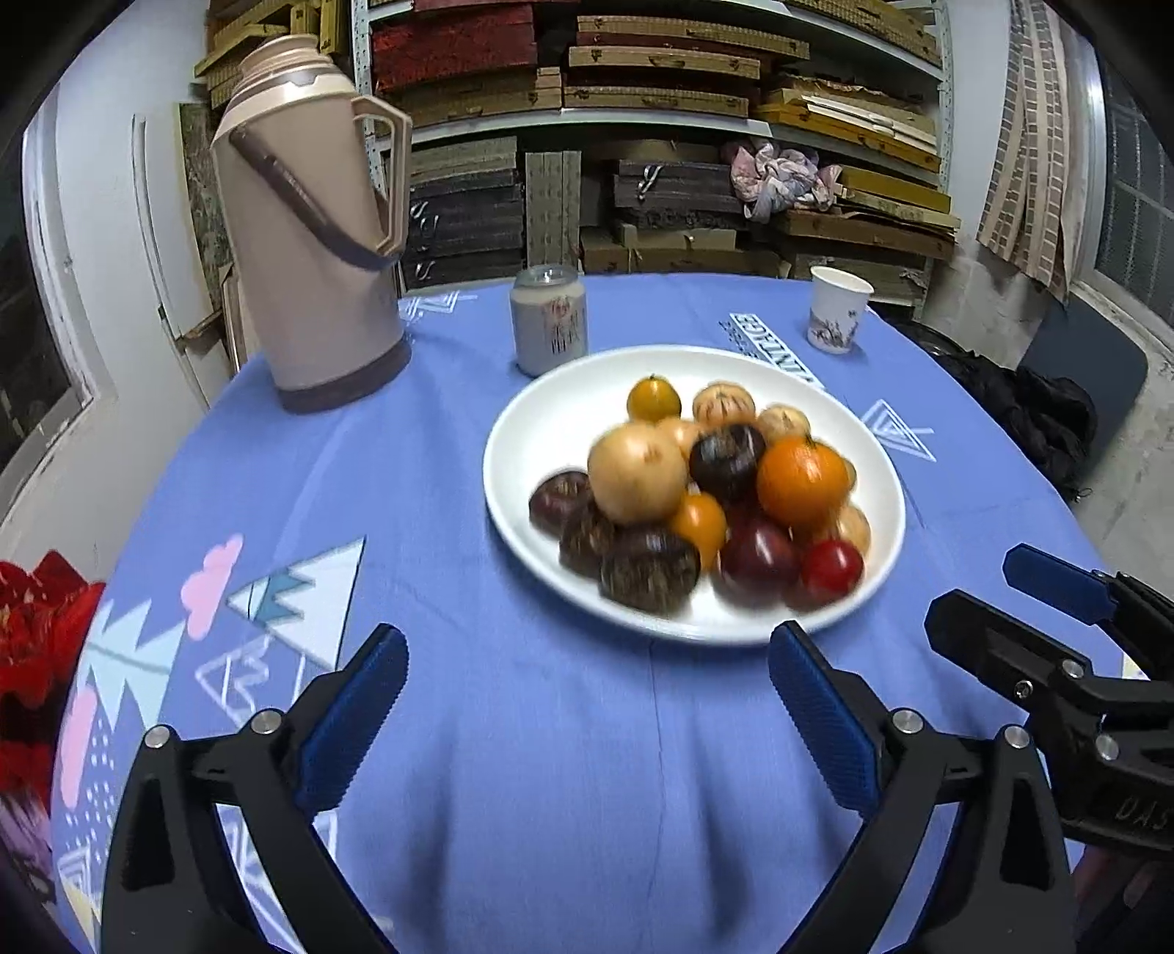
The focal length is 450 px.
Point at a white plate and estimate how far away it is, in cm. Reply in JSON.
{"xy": [529, 434], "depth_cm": 29.2}
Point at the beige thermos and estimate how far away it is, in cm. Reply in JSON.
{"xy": [316, 213], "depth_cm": 25.4}
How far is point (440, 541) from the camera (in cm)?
25.7
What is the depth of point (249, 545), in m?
0.255
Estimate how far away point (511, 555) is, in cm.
24.7
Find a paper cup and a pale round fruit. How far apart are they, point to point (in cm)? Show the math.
Paper cup: at (837, 309), depth ≈ 39.2 cm
Pale round fruit: at (637, 474), depth ≈ 18.4 cm
Gap in the image plane ≈ 30.7 cm
Depth gap = 39.2 - 18.4 = 20.8 cm
Total distance = √(gap in the image plane² + depth gap²) = √(30.7² + 20.8²) = 37.1 cm
